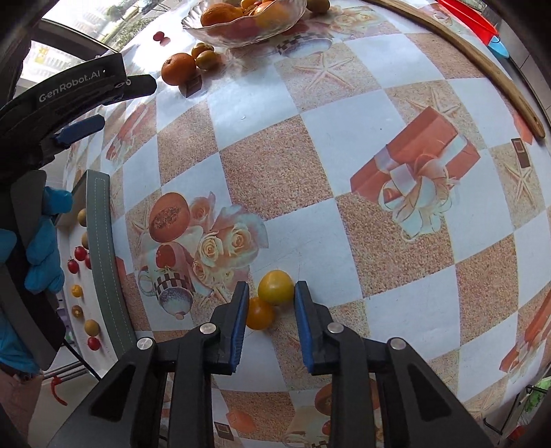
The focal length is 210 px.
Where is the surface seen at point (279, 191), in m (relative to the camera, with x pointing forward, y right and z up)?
(0.133, 0.006, 0.028)

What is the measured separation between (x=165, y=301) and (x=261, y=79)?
20.9 cm

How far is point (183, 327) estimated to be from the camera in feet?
0.529

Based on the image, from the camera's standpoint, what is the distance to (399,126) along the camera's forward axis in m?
0.105

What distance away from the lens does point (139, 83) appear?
103 millimetres

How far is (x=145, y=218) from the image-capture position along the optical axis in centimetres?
17.7

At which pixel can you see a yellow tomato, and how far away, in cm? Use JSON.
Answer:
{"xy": [275, 286], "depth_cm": 11.7}

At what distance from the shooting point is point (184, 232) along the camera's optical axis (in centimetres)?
16.0

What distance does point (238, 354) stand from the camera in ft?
0.241

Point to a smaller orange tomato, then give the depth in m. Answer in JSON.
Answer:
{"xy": [258, 313], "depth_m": 0.119}

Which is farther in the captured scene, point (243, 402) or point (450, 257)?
point (243, 402)

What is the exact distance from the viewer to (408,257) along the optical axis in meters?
0.106

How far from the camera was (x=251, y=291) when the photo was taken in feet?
0.458

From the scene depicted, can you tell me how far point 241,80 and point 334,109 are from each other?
86mm

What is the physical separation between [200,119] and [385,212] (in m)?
0.162

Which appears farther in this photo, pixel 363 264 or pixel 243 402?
pixel 243 402

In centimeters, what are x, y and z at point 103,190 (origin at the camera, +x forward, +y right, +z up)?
(19.8, -20.5, 5.6)

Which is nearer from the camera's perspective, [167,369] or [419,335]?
[167,369]

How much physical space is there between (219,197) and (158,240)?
73 millimetres
